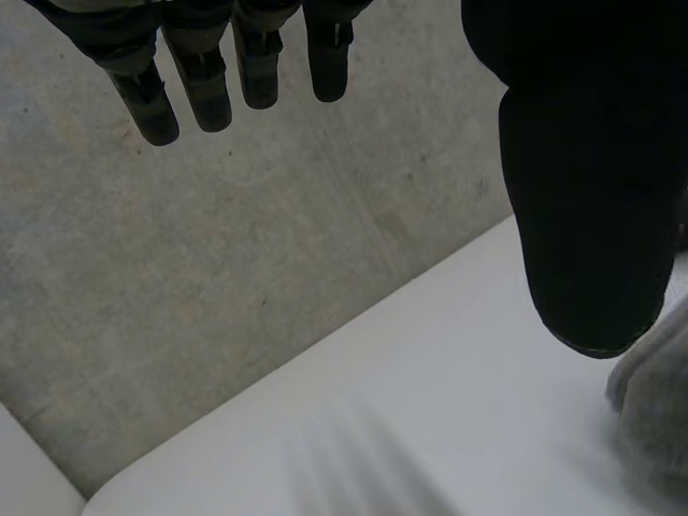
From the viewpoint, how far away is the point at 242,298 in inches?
25.38

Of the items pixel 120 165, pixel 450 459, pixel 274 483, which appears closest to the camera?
pixel 450 459

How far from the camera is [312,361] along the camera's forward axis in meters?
0.62

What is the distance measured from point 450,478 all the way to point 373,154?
49.8 cm

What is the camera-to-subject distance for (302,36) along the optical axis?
24.72 inches

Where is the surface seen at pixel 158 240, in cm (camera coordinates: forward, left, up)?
(60.3, 26.7, 3.1)

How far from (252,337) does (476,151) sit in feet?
1.61

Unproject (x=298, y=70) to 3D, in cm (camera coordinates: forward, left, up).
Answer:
(63.3, 7.0, 28.8)

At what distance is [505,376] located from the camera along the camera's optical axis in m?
0.39

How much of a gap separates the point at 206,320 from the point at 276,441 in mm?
232

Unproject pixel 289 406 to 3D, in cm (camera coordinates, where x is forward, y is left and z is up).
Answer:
(53.6, 7.0, -18.5)

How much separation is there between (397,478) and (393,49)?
2.013 ft

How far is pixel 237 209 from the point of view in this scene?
630mm

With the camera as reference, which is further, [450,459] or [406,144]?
[406,144]

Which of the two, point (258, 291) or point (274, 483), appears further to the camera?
point (258, 291)

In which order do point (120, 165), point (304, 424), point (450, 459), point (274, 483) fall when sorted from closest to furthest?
point (450, 459)
point (274, 483)
point (304, 424)
point (120, 165)

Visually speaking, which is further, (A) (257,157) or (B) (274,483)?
(A) (257,157)

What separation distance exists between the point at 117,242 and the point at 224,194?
162 millimetres

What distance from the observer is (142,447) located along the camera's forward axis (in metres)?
0.62

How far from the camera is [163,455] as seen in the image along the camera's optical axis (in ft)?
1.93

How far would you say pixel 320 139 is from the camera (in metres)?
0.65

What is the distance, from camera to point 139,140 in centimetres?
58.3

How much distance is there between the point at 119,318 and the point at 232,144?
29.9 cm
